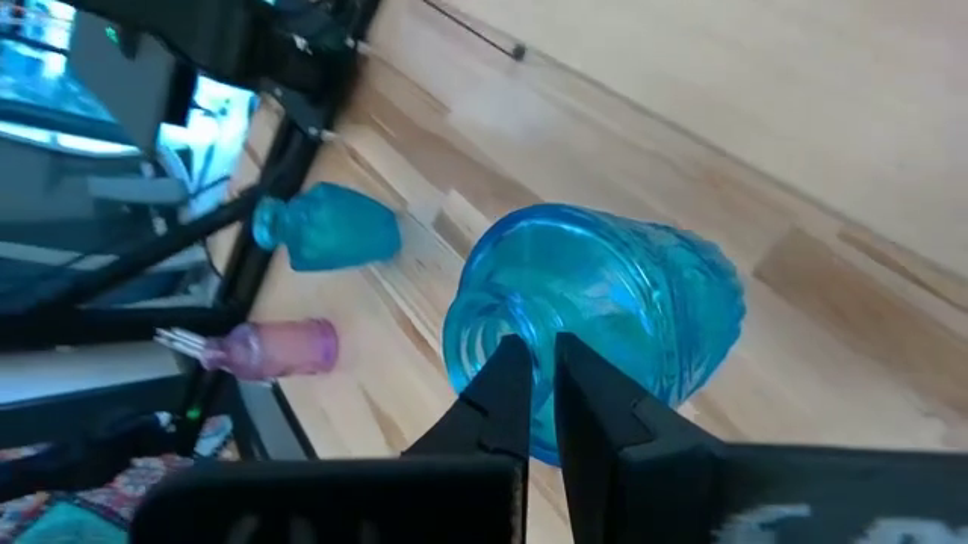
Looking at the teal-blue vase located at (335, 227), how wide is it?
7.9 cm
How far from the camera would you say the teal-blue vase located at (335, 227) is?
43.0 cm
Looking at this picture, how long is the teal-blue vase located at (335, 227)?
13.2 cm
